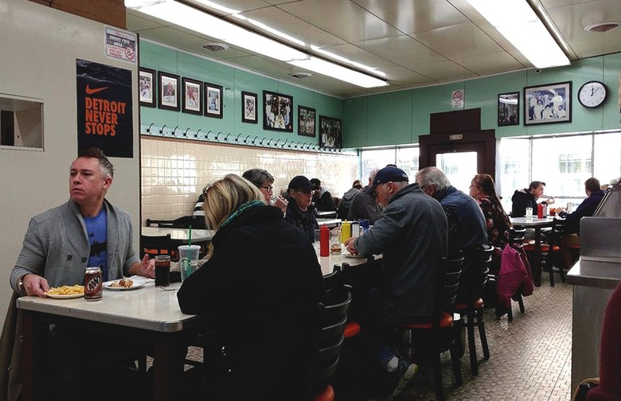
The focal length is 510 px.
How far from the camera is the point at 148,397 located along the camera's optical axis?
2.59 metres

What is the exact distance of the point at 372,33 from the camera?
684 centimetres

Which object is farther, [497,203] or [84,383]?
[497,203]

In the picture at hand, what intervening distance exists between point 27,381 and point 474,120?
8.93 metres

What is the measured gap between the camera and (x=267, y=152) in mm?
9148

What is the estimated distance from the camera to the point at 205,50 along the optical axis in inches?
301

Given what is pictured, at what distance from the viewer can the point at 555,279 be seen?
752 centimetres

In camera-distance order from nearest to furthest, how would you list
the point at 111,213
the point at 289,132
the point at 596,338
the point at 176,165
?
the point at 596,338, the point at 111,213, the point at 176,165, the point at 289,132

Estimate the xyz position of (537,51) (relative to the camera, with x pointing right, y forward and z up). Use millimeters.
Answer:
(3402, 7637, 2234)

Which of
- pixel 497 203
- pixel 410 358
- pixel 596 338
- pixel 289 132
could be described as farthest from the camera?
pixel 289 132

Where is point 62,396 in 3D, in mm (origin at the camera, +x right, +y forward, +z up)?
(-1146, 2357, -907)

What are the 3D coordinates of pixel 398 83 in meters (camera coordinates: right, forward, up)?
(1.72, 9.98, 2.30)

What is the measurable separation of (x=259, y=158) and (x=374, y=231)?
5.87 m

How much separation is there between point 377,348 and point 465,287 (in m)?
0.97

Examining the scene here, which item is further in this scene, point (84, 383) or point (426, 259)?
point (426, 259)

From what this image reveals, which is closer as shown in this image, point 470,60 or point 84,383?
point 84,383

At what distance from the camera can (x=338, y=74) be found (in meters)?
8.91

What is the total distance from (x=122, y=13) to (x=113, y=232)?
1.81 meters

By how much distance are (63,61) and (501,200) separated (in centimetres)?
843

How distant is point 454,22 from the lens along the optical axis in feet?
21.0

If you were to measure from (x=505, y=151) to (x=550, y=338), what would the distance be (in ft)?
18.7

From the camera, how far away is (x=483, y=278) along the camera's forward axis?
387 centimetres

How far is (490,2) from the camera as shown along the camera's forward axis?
564 cm
